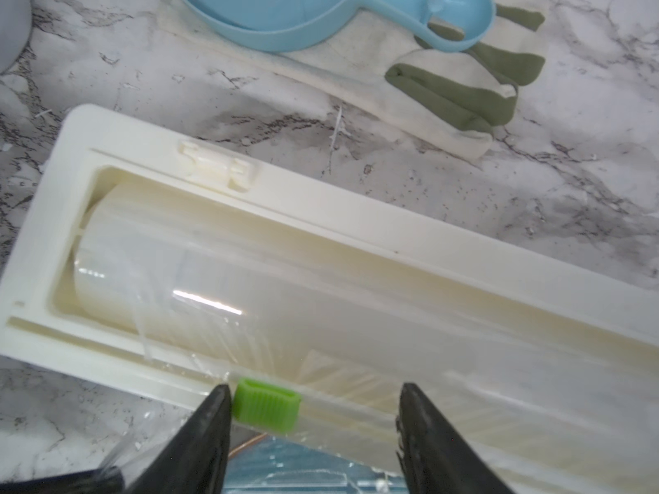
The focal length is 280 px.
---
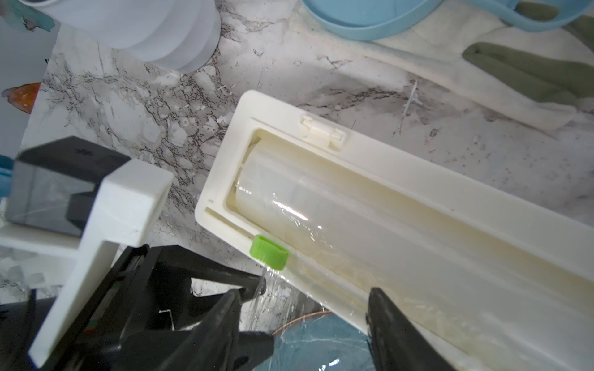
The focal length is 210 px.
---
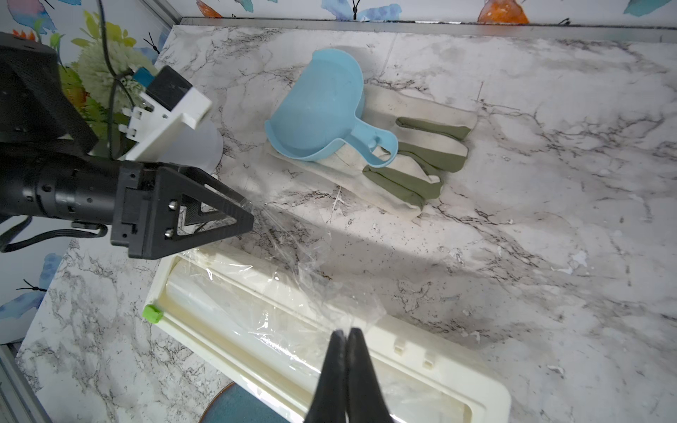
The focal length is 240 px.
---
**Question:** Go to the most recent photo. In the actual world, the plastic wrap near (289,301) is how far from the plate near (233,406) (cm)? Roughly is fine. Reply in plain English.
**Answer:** The segment joining the plastic wrap near (289,301) and the plate near (233,406) has a length of 15 cm.

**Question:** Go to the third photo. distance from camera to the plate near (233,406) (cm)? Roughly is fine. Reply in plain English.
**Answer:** The plate near (233,406) sits 26 cm from the camera.

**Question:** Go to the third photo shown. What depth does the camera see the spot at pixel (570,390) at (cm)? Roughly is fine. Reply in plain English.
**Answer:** Along the camera's viewing axis, the spot at pixel (570,390) is 20 cm out.

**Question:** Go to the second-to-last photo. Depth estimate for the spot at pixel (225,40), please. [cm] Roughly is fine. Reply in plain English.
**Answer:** Looking through the camera, the spot at pixel (225,40) is about 24 cm away.

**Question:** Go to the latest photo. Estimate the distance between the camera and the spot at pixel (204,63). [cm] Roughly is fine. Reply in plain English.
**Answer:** The distance from the camera to the spot at pixel (204,63) is 45 cm.

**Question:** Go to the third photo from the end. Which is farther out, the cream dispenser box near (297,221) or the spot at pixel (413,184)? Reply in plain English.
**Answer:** Between the cream dispenser box near (297,221) and the spot at pixel (413,184), the greater distance from the camera belongs to the spot at pixel (413,184).

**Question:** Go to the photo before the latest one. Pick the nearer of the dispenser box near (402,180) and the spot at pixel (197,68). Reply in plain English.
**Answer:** Of the dispenser box near (402,180) and the spot at pixel (197,68), the one in front from the camera's view is the dispenser box near (402,180).

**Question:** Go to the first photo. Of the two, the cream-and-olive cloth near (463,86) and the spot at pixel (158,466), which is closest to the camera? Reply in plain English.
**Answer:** Checking the cream-and-olive cloth near (463,86) against the spot at pixel (158,466), the one with less depth is the spot at pixel (158,466).

